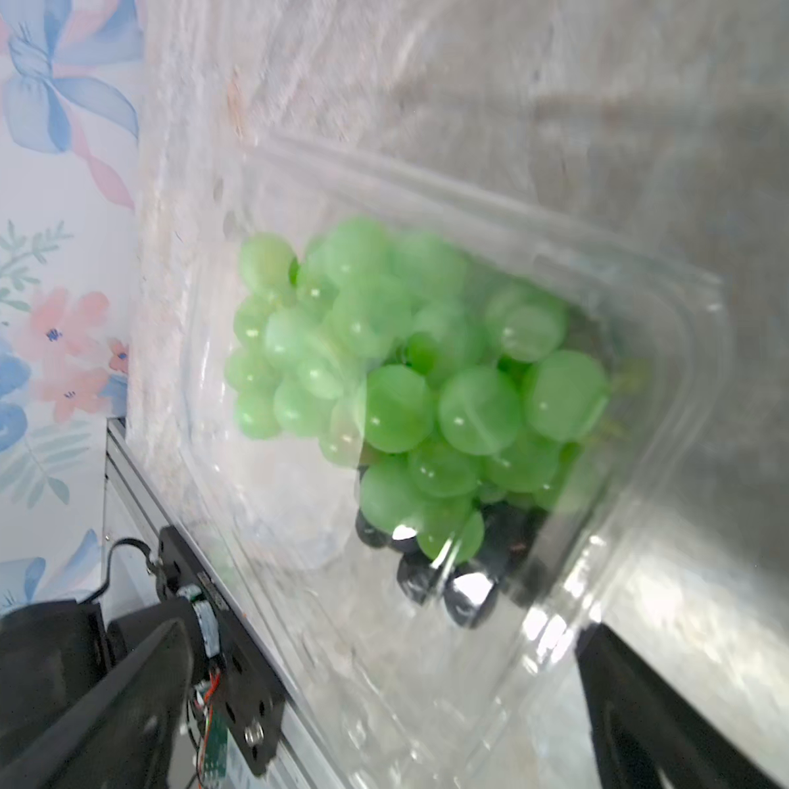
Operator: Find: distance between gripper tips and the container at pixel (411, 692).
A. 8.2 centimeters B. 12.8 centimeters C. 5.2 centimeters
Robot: B.
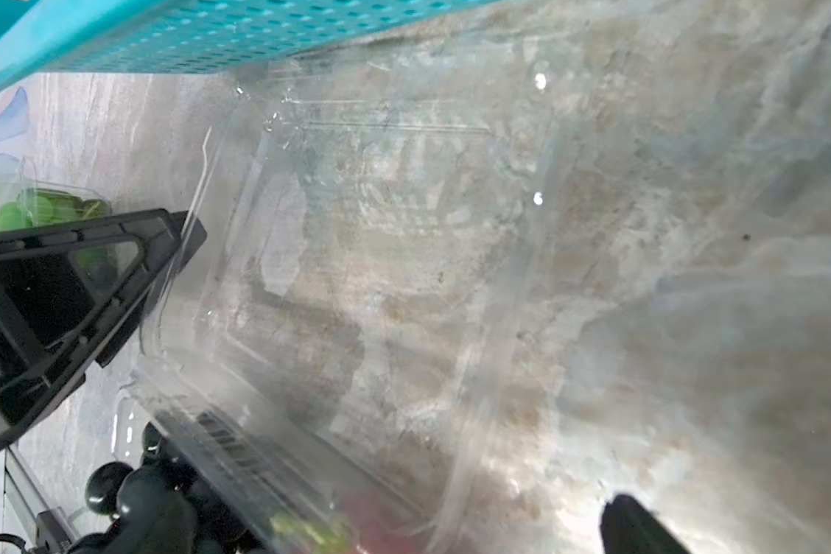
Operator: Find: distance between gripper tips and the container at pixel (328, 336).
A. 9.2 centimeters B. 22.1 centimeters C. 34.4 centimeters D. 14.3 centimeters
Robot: D.
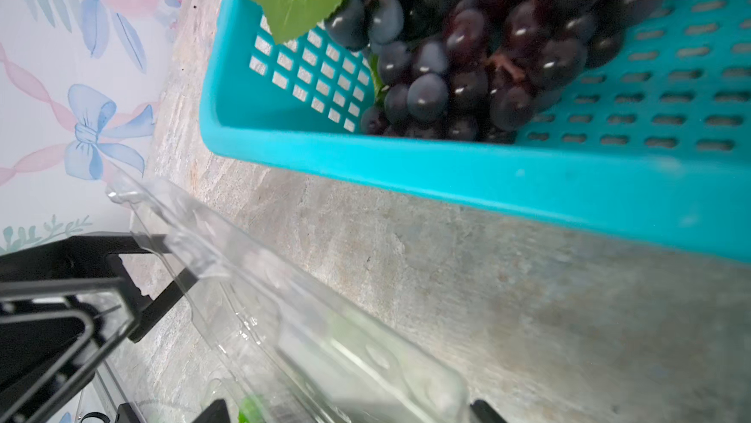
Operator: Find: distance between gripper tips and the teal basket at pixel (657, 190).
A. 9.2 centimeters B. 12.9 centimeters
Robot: A.
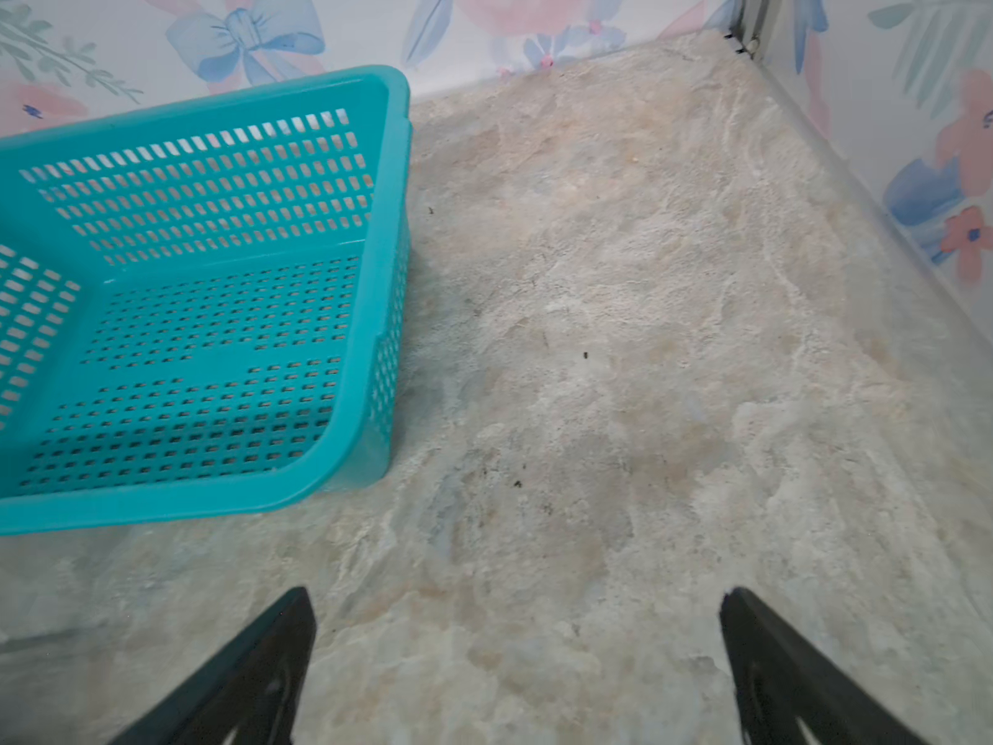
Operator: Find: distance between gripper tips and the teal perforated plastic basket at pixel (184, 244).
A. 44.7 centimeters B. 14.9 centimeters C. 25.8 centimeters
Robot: A.
